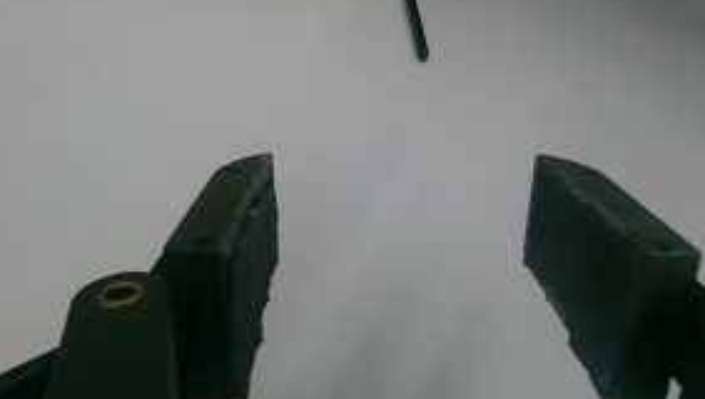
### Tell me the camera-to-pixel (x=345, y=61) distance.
269 mm

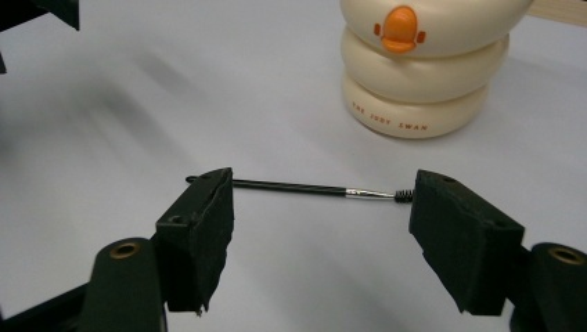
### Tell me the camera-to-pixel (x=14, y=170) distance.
258 mm

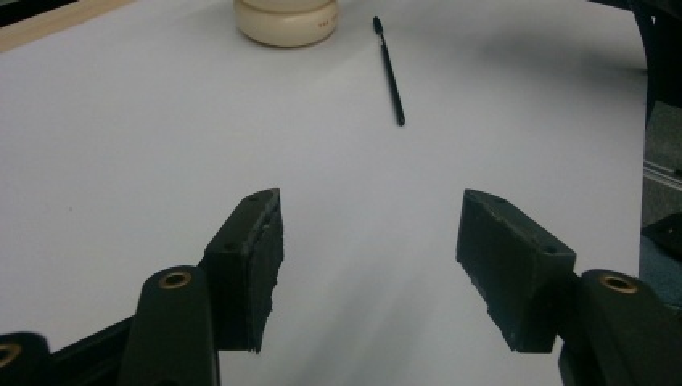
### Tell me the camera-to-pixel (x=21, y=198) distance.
211 mm

